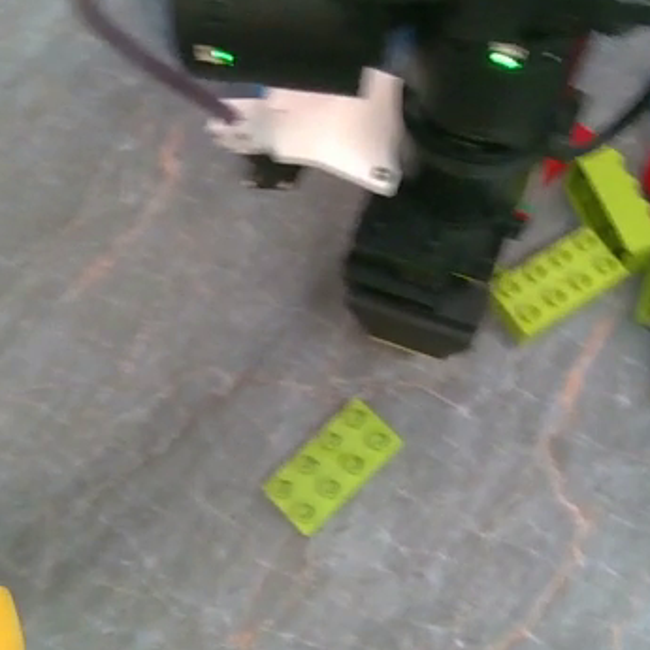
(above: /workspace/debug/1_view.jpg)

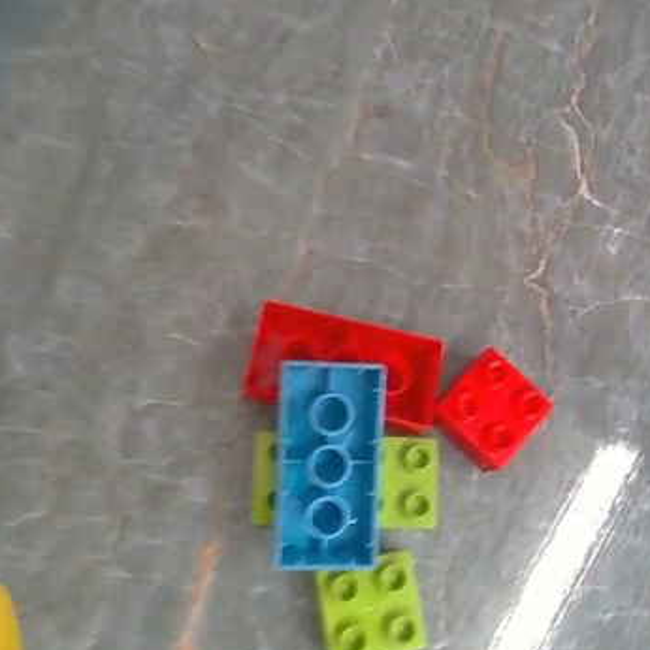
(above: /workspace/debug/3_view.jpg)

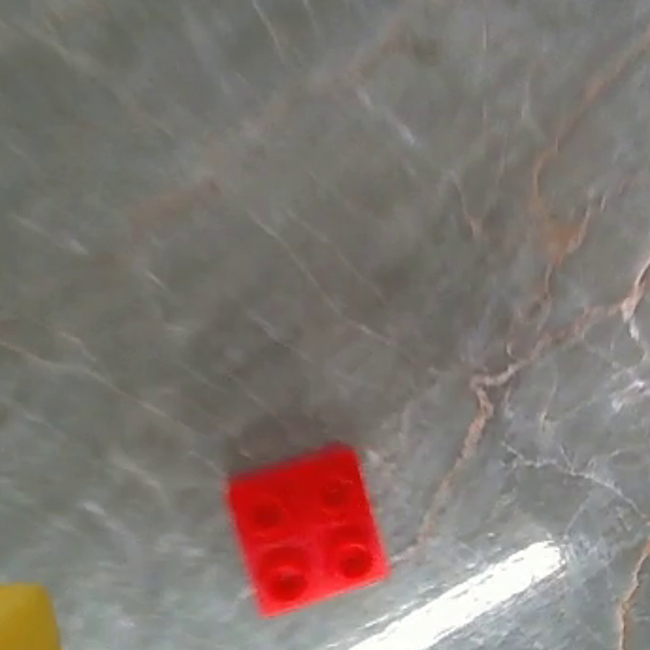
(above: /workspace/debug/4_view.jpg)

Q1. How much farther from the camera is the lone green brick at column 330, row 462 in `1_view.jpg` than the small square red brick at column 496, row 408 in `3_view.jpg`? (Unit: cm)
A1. 9.2 centimeters

